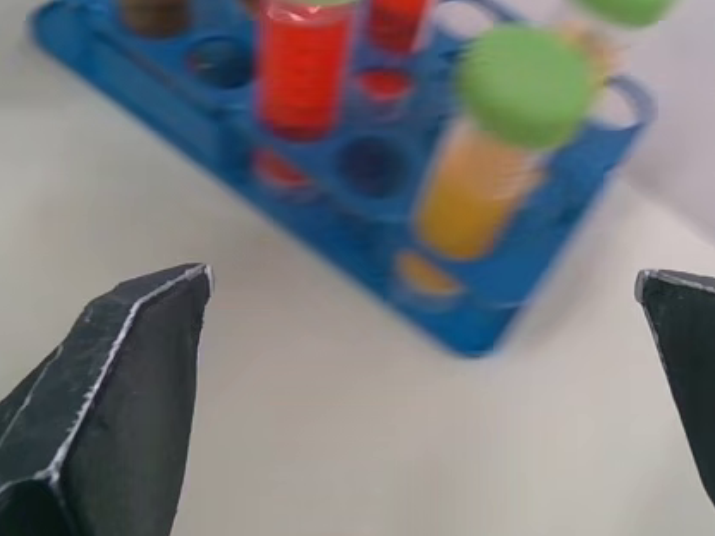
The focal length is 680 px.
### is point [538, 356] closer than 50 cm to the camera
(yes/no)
yes

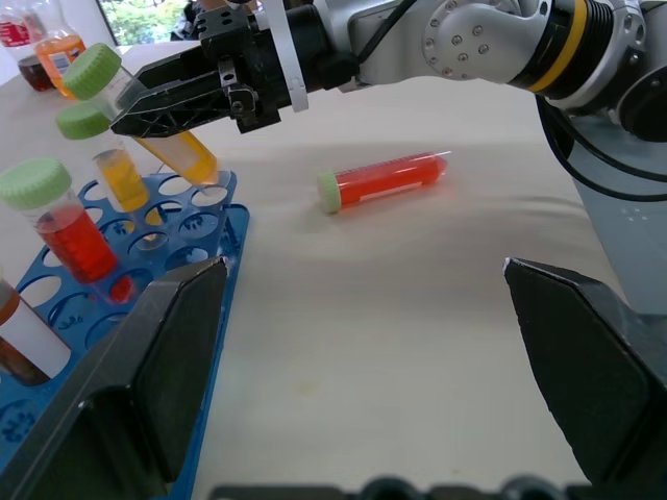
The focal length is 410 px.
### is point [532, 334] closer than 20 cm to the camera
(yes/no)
yes

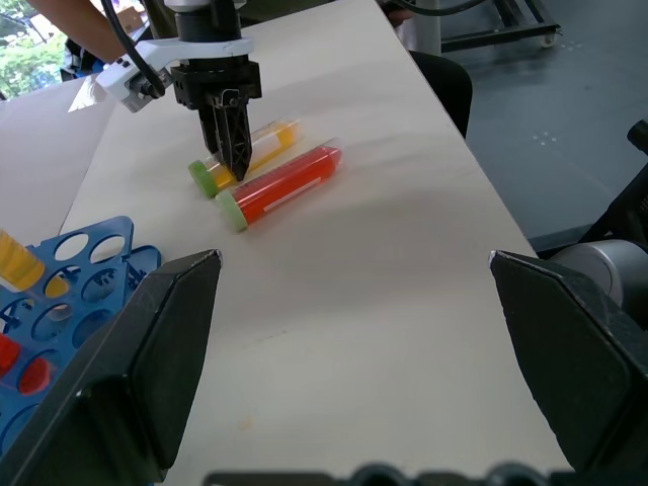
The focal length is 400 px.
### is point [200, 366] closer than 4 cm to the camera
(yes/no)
no

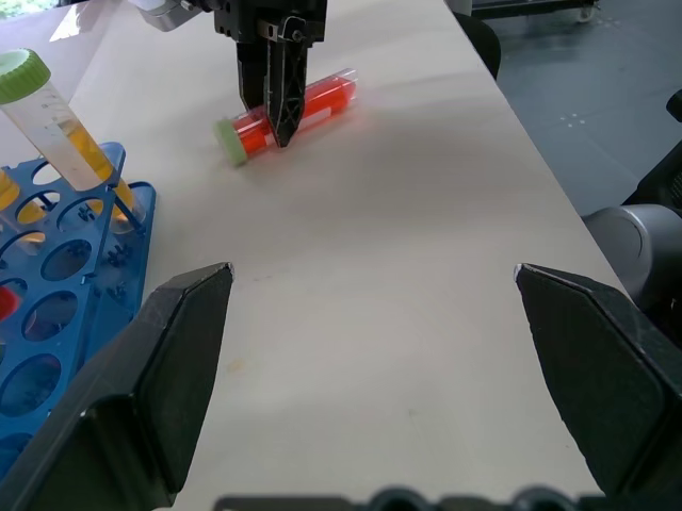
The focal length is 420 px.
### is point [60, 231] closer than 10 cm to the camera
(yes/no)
no

